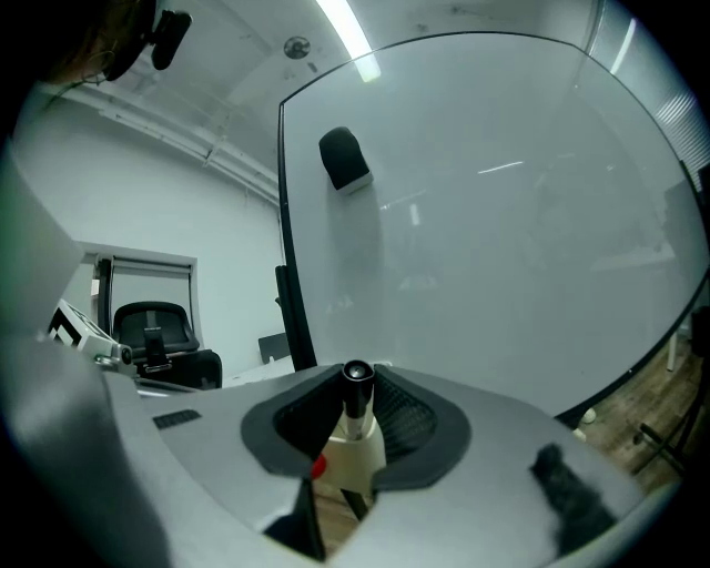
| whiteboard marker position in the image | (x=356, y=395) |
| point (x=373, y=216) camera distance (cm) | 20.9 |
